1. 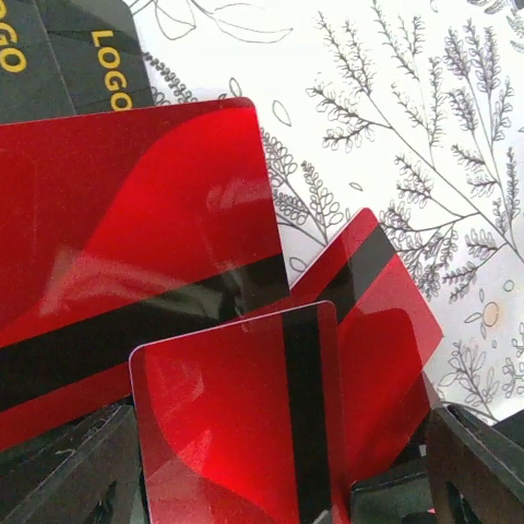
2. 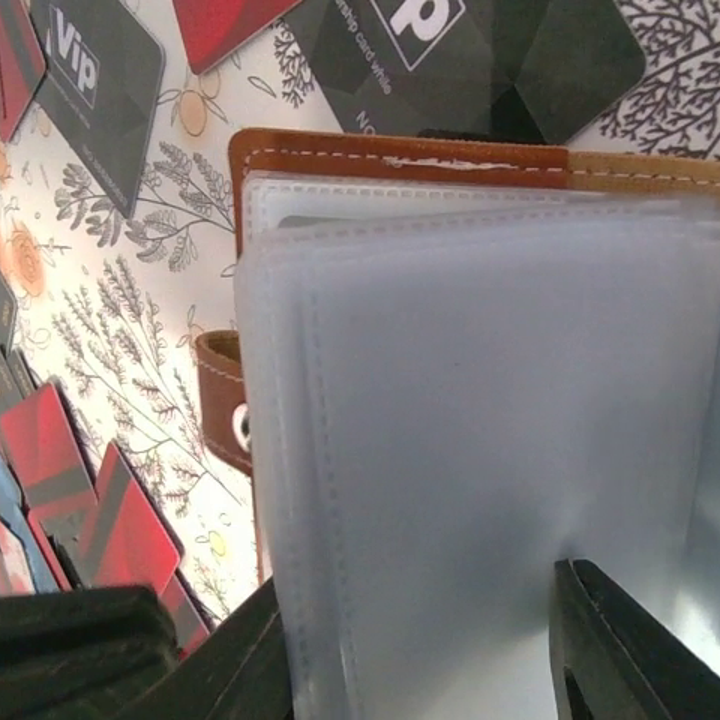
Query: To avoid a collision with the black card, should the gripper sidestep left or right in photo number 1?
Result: right
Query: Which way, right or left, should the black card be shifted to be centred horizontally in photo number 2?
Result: left
